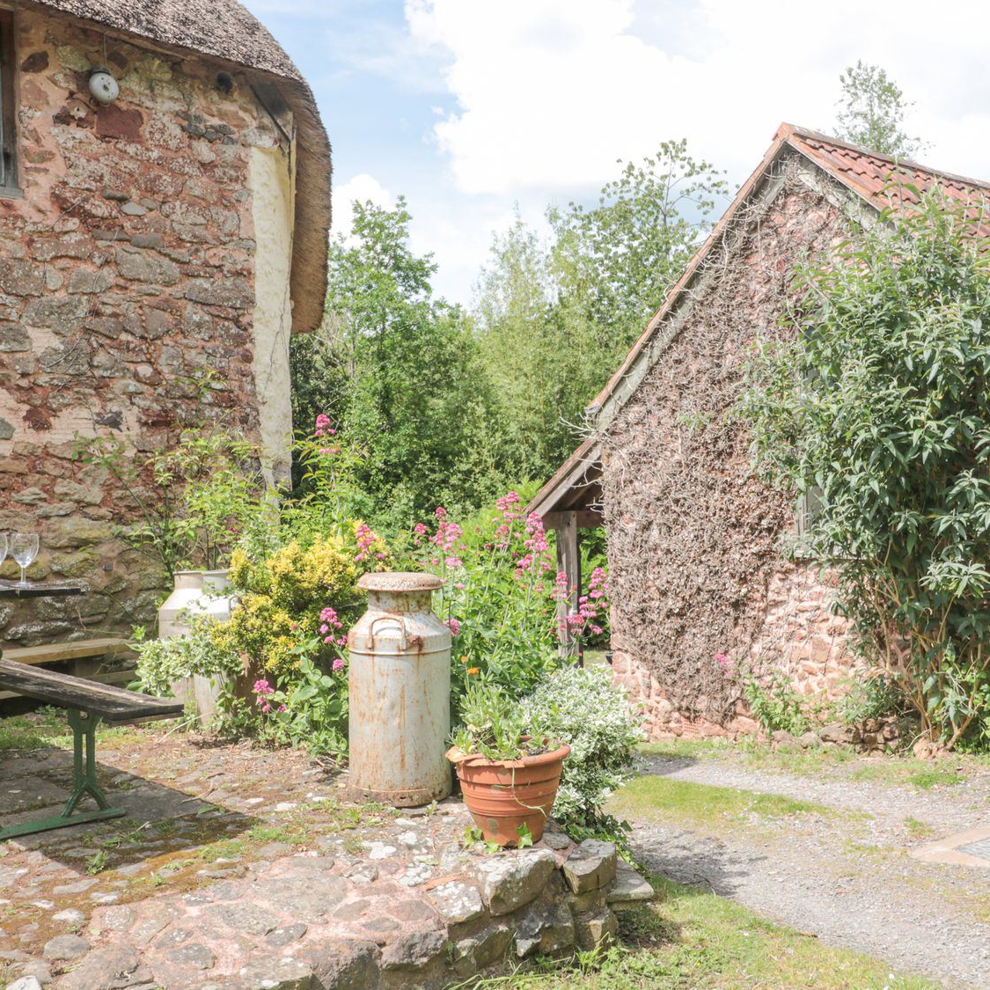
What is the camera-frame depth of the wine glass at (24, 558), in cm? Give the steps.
Opposite edges: (24, 532), (24, 584)
True size across the view ≈ 21.6 cm
Size in pixels = 584 - 532 = 52 px
Focal length ≈ 990 px
Distance from the camera = focal length × true size / size in pixels = 990 × 21.6 / 52 = 411.2 cm
